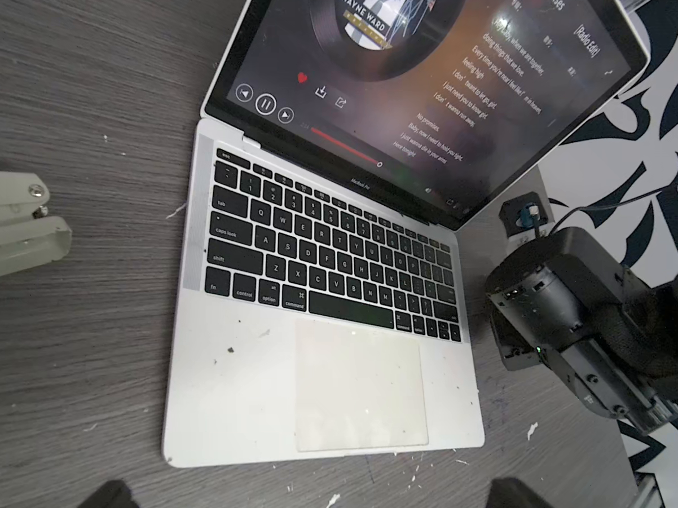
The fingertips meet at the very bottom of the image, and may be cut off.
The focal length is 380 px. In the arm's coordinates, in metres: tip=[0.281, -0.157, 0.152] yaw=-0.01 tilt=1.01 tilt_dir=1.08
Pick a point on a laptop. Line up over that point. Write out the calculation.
Laptop: at (402, 81)
Spot straight below the gripper: (152, 474)
Gap right in the image ≈ 0.113 m
Gap up in the image ≈ 0.240 m
Image right, in the arm's axes = (cos(yaw), sin(yaw)) = (cos(-0.01), sin(-0.01)) = (1.000, -0.010)
Image up, in the arm's axes = (-sin(yaw), cos(yaw)) = (0.010, 1.000)
Move = gap right × image right + gap up × image up = 0.113 × (1.000, -0.010) + 0.240 × (0.010, 1.000) = (0.115, 0.239) m
Goal = tip + move = (0.281, -0.157) + (0.115, 0.239) = (0.396, 0.082) m
Distance to move = √(0.115² + 0.239²) = 0.265 m
Lined up to begin with (within 0.02 m)? 0.265 ≥ 0.02, so no
